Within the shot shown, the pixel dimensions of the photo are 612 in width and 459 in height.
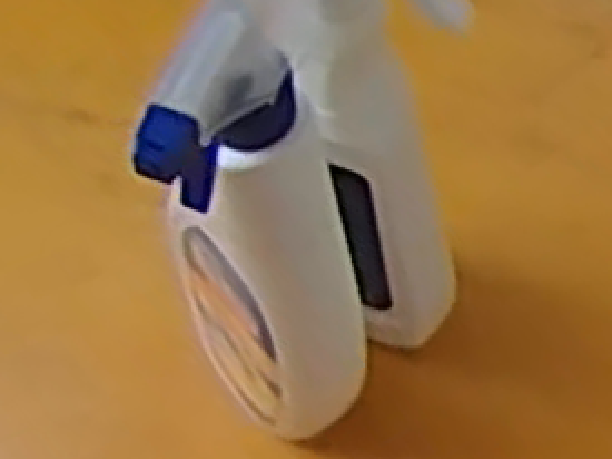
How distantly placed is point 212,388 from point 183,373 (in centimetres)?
1.6

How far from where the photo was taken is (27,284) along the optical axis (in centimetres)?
74.4

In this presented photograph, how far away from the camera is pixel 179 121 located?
0.448 metres

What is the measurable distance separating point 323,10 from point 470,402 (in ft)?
0.750

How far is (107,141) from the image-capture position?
77.2 centimetres

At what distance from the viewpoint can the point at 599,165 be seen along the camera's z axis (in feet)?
2.547

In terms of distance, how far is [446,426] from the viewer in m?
0.675

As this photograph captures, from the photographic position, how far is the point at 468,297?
72.0 cm

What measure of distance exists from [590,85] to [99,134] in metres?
0.256

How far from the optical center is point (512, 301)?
0.729 meters

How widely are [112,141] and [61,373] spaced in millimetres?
125

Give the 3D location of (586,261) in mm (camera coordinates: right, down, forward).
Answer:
(140, 16, 748)

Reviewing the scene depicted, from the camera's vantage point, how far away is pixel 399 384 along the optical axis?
682 millimetres

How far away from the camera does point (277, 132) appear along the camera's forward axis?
50.4 cm

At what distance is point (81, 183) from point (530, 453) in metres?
0.272

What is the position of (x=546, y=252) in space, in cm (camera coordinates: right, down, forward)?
(12.0, 1.2, 75.4)

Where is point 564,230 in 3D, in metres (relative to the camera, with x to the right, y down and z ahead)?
(0.130, 0.001, 0.760)
